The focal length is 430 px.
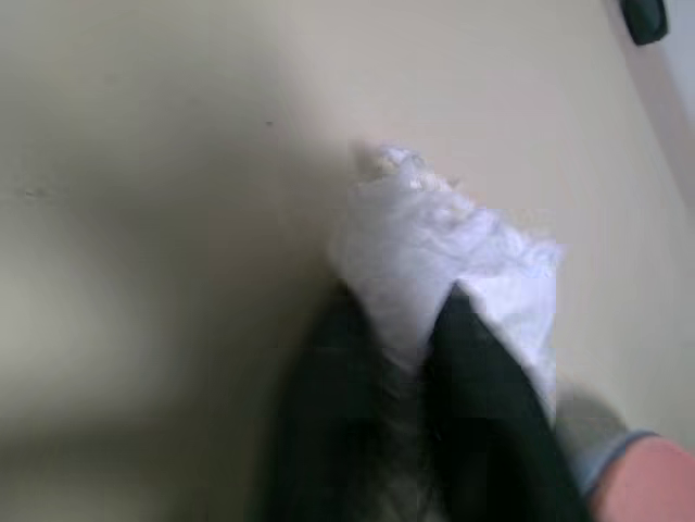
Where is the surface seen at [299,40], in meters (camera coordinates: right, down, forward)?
(-0.012, -0.060, 0.117)

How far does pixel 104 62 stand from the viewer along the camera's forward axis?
8.2 centimetres

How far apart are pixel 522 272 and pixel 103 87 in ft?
0.339

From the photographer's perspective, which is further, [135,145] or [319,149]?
[319,149]

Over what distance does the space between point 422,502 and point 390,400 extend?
0.73 inches

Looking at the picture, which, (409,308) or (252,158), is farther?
(252,158)

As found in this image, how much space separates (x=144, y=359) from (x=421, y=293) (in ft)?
0.163

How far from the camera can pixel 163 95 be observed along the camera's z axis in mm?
88

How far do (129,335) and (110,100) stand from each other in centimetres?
4.5

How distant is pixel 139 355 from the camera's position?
0.075 meters

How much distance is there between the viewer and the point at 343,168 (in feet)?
0.382

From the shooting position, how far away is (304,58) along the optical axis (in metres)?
0.117

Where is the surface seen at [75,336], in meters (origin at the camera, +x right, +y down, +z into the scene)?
(-0.044, 0.013, 0.070)

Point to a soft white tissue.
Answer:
(433, 240)

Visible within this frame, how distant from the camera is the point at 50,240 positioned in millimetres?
70

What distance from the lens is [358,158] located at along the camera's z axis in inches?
4.77

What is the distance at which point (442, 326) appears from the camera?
2.60 inches
